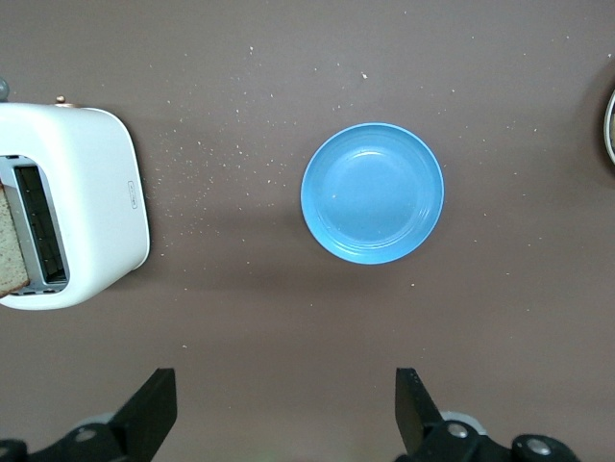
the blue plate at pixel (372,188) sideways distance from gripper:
9.7 centimetres right
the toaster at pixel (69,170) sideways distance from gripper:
23.9 centimetres left
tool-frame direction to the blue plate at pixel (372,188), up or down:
up
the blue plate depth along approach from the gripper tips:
37.6 centimetres
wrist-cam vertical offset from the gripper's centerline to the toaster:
10.9 centimetres up
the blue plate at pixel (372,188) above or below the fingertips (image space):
above
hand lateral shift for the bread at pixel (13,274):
30.1 centimetres left
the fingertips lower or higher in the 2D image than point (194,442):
higher
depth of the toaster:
38.1 centimetres
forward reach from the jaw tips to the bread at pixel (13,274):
22.3 centimetres
